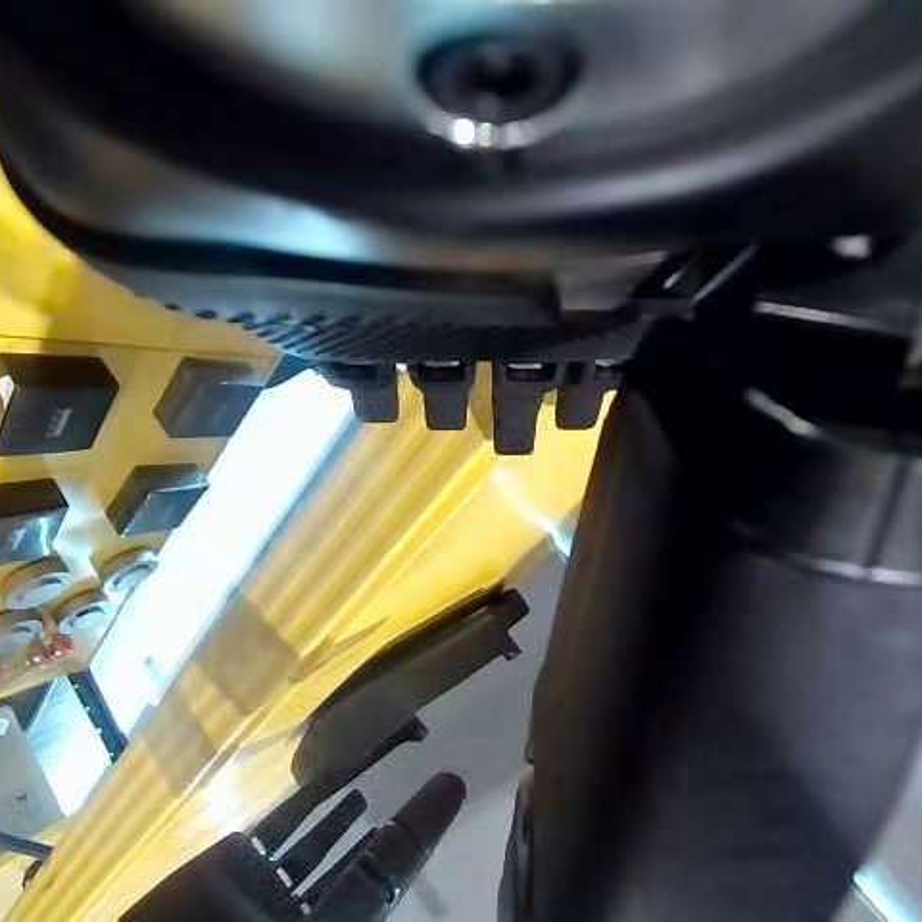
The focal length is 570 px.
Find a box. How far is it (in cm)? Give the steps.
Pixel: (47, 404)
Endpoints: (48, 356), (48, 452)
Apparent size = 452 - 356 = 96 px
Real size ≈ 11.6 cm
Distance = focal length × real size / apparent size = 570 × 11.6 / 96 = 68.9 cm
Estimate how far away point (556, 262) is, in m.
0.051
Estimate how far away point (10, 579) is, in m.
0.886
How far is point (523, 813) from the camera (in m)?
0.082
